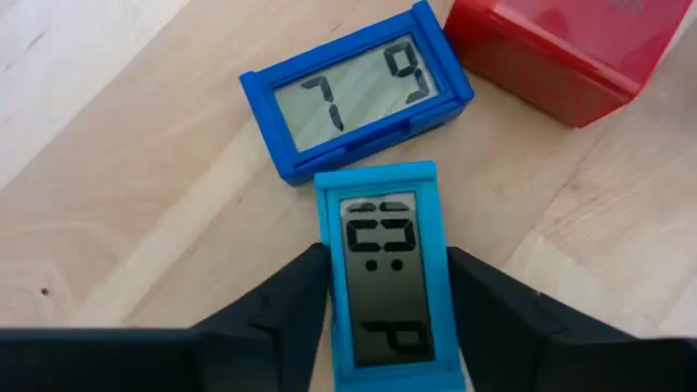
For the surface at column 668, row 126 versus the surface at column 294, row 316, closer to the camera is the surface at column 294, row 316.
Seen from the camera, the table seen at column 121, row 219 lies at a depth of 11 centimetres.
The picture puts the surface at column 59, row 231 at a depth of 11 centimetres.
